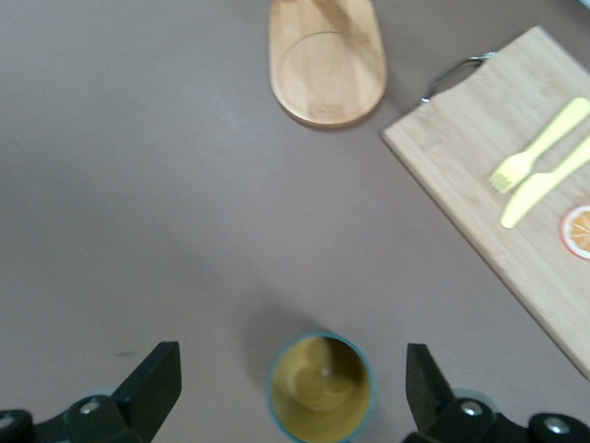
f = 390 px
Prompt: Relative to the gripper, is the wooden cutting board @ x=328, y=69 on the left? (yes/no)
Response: no

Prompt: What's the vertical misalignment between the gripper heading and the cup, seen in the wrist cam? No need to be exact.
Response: 11 cm down

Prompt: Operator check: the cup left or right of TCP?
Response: right

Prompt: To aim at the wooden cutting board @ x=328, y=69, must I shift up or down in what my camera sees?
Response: up

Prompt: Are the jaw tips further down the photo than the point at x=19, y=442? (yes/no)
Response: no

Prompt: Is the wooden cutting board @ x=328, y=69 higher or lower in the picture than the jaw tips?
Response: higher

